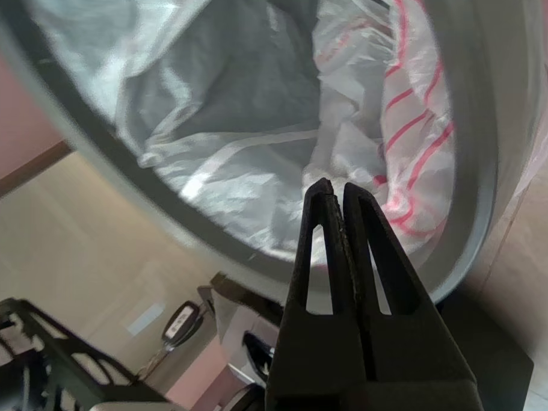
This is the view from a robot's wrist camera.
Input: Which sits closer to the camera, pixel [205, 111] or pixel [504, 368], in this frame?
Output: Pixel [205, 111] is in front.
Input: What's the camera's distance to the bag near [237, 172]?
Output: Maybe 23.7 cm.
Input: Quick one: depth of pixel [248, 215]?
Output: I'd say 23.7 cm.
